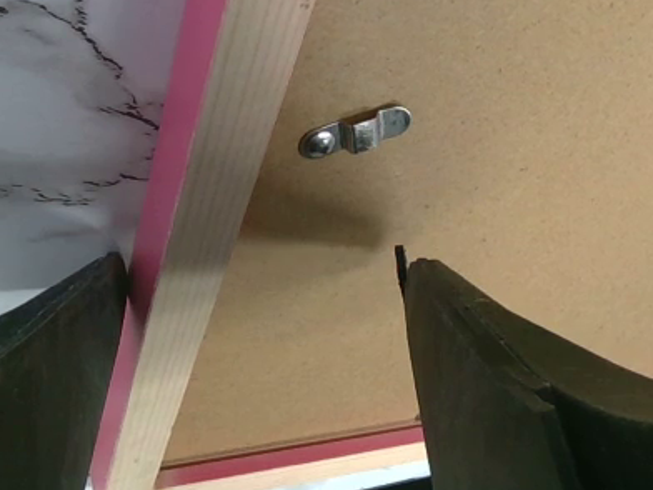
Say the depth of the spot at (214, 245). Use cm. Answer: The camera is 13.2 centimeters from the spot at (214, 245).
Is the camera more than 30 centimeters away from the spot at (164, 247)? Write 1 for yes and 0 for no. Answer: 0
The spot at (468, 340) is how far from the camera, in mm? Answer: Its depth is about 99 millimeters.
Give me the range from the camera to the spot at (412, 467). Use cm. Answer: Roughly 30.5 centimeters.
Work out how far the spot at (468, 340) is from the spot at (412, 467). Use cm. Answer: Roughly 22.4 centimeters in a straight line.
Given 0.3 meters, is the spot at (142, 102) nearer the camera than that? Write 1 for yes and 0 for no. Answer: 1
